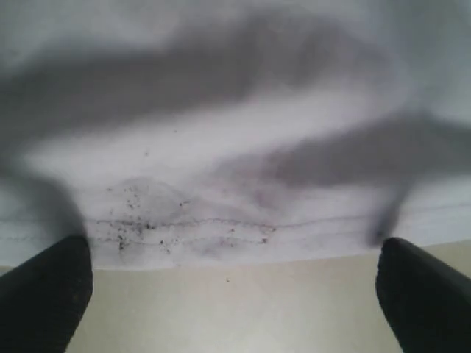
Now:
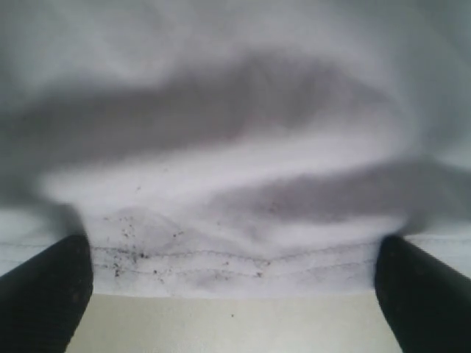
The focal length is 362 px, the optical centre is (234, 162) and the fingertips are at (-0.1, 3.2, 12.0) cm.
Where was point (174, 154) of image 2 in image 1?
[177, 119]
